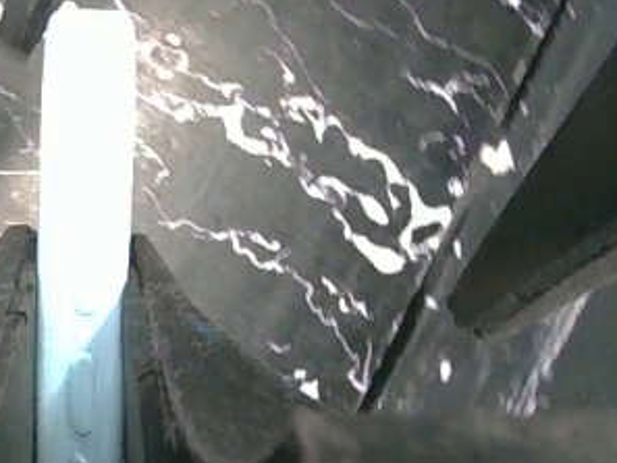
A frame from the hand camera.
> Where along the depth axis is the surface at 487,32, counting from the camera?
approx. 413 mm
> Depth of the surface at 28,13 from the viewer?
approx. 124 mm
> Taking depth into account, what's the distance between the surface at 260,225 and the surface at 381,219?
approx. 56 mm
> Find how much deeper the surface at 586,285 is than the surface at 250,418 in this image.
approx. 71 mm
